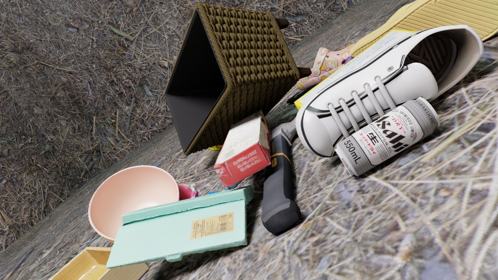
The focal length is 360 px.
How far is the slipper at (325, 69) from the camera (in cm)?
90.9
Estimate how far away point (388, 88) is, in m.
0.390
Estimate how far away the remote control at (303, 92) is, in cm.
89.2
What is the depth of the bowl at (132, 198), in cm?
62.0
